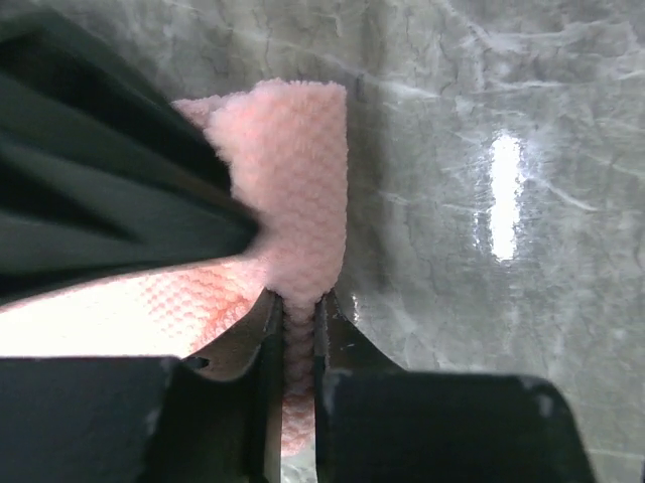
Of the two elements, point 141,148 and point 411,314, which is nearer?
point 141,148

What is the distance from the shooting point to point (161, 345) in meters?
0.183

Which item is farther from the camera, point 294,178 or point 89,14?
point 89,14

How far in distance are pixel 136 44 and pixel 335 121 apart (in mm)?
84

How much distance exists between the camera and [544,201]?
0.134m

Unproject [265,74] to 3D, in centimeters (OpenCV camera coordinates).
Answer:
(-2.0, -6.0, 13.8)

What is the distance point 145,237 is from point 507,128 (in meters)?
0.117

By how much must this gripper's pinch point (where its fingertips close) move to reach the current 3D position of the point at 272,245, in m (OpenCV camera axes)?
(-0.009, -0.017, -0.027)

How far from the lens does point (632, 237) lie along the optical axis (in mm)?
132

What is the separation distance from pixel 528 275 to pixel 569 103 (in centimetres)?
5.9

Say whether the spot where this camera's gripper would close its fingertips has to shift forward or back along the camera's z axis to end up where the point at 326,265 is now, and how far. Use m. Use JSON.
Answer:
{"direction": "back", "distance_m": 0.019}

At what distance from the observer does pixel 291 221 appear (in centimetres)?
12.2

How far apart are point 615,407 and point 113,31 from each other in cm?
24.0

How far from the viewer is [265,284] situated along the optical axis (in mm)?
131

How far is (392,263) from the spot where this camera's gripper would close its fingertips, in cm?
3.5

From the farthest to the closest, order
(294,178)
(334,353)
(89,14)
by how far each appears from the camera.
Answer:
(89,14) > (294,178) > (334,353)

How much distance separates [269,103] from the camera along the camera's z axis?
0.111 metres

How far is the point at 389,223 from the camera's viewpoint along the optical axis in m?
0.147

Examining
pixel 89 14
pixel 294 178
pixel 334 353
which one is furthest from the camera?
pixel 89 14

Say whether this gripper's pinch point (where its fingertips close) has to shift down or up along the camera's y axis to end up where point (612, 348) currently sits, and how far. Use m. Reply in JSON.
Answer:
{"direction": "down", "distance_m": 0.022}

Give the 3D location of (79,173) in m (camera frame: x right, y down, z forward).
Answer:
(-0.056, -0.016, 0.091)

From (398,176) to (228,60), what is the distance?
0.073m

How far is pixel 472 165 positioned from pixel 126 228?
0.110 metres

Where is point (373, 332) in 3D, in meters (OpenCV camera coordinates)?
(0.022, 0.037, 0.164)

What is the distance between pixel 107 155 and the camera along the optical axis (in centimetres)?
9.2

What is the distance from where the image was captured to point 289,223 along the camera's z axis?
0.121 meters

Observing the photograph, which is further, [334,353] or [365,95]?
[365,95]
